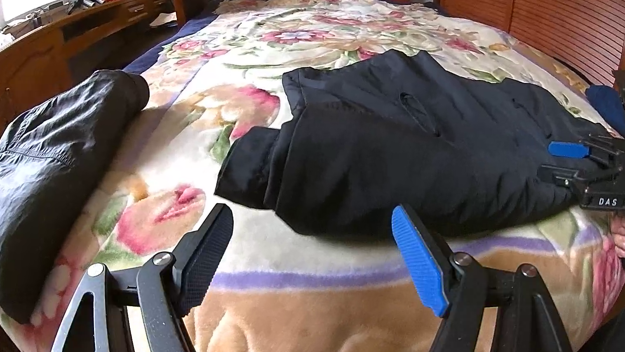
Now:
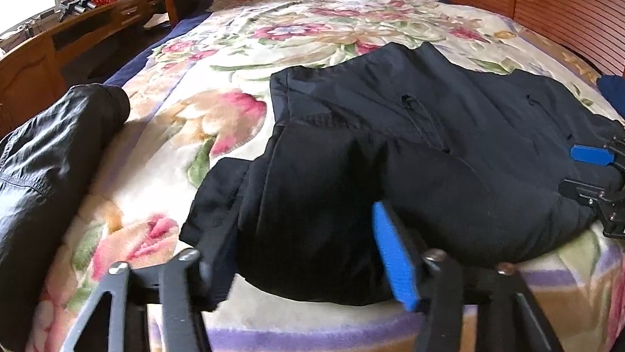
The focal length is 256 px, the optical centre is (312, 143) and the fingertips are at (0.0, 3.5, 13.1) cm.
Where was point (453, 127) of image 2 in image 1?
[444, 120]
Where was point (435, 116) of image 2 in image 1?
[429, 111]
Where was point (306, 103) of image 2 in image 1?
[319, 94]
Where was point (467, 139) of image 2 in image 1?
[456, 129]
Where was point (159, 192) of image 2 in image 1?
[184, 167]
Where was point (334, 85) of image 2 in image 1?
[341, 82]
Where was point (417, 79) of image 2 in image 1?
[414, 80]
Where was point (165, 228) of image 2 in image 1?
[193, 195]
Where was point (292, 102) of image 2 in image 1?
[306, 93]
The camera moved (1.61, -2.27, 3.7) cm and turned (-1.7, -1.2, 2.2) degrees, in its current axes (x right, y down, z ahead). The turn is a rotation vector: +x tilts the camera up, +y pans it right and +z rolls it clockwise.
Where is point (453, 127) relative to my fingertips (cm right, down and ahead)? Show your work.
Same point in image 1: (444, 120)
Lens distortion: too large to triangulate
Depth by eye ≈ 20.6 cm
Right of the camera ≈ 12.7 cm
Down from the camera ≈ -1.5 cm
Offset = (right, down, depth) − fingertips = (12.7, -1.5, 20.6) − (0.0, 3.5, 13.1) = (12.7, -5.0, 7.5) cm
Between the fingers? no
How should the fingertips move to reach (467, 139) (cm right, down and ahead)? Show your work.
Same point in image 1: (456, 129)
Lens distortion: noticeable, but triangulation still works here
With the camera's turn undone = (456, 129) rotated by (1.7, 1.2, -2.2) degrees = (463, 115)
Shift in y = 115 − 139 = -24 px
Pixels from centre = 115 − 143 = -28 px
Depth = (focal length × move down − pixels from centre × move ahead) ÷ shift = (256 × (-2.27) − (-28) × 3.7) ÷ (-24) = (-581.12 − (-103.6)) ÷ (-24) = -477.52 ÷ (-24) = 19.9 cm
Right of the camera ≈ 13.9 cm
Down from the camera ≈ -0.4 cm
Offset = (right, down, depth) − fingertips = (13.9, -0.4, 19.9) − (0.0, 3.5, 13.1) = (13.9, -3.9, 6.8) cm
Between the fingers? no
